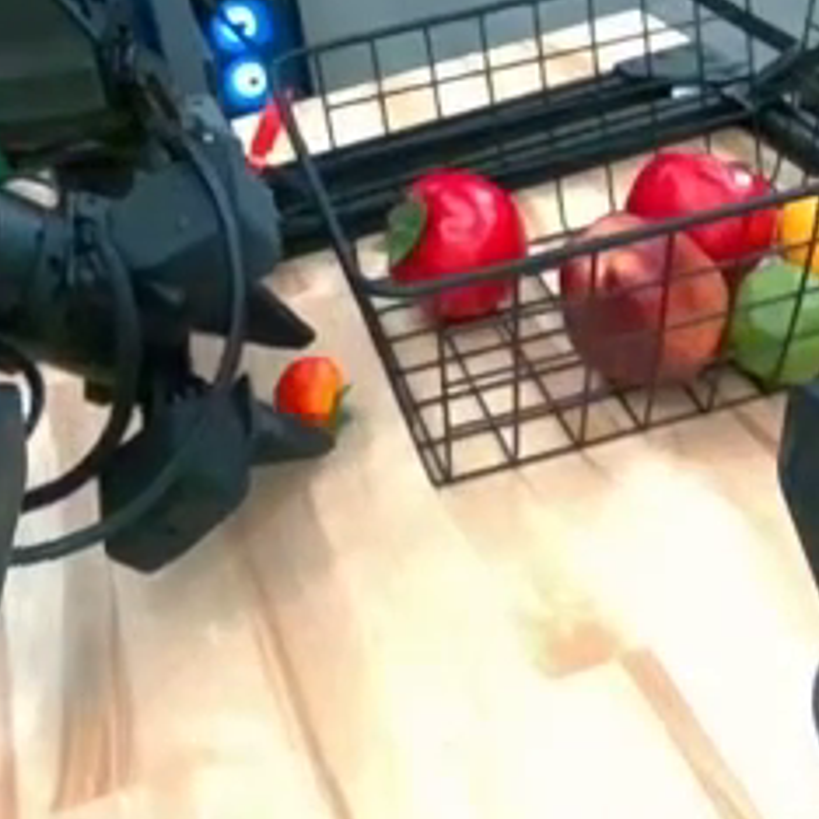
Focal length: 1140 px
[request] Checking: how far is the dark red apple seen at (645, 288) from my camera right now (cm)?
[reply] 46.0 cm.
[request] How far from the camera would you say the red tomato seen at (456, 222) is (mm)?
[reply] 527 mm.
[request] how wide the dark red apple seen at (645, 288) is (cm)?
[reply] 6.6 cm.
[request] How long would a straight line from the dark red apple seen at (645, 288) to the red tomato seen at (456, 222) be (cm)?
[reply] 10.0 cm.
